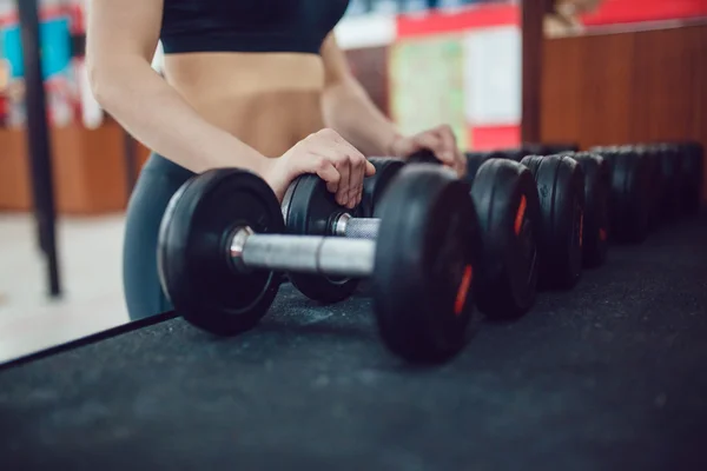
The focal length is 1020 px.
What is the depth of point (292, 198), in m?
0.946
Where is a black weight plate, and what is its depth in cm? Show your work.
Location: (425, 265)
Endpoints: (423, 359), (428, 164)
Apparent size = √((428 - 423)² + (359 - 164)²) = 195 px
Actual size ≈ 14.6 cm
Depth = focal length · actual size / apparent size = 1020 · 14.6 / 195 = 76.4 cm
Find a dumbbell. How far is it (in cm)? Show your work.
Location: (257, 249)
Endpoints: (158, 244), (471, 270)
Apparent size = √((471 - 158)² + (270 - 244)²) = 314 px
Actual size ≈ 25.6 cm
Depth = focal length · actual size / apparent size = 1020 · 25.6 / 314 = 83.2 cm
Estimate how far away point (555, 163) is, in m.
1.001
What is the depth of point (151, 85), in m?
1.025
